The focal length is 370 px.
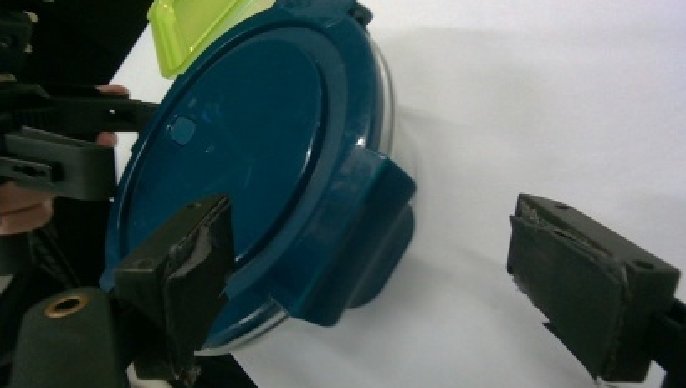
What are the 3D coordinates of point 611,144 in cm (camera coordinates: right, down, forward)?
(9.9, -1.8, 13.4)

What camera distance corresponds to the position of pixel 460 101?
6.91 inches

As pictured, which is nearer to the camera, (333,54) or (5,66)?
(333,54)

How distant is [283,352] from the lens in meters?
0.178

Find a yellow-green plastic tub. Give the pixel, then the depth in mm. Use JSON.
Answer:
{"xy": [194, 19], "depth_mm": 291}

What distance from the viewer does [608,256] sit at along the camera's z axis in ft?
0.207

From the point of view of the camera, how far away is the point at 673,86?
13.0cm

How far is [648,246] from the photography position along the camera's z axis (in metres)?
0.117

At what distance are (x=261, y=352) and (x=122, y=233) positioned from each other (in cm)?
8.8

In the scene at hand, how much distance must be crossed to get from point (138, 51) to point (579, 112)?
498 millimetres

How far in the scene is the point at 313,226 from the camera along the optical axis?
0.103 meters

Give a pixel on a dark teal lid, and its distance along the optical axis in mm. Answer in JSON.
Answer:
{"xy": [238, 151], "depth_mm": 138}

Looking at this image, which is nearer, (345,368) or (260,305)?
(260,305)

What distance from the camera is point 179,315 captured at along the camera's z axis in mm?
66

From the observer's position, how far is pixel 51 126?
0.646 feet

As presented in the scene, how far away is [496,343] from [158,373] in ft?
0.370

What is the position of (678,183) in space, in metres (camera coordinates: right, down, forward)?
(0.110, -0.004, 0.119)

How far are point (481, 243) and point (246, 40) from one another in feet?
0.447

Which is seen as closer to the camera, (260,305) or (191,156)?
(260,305)
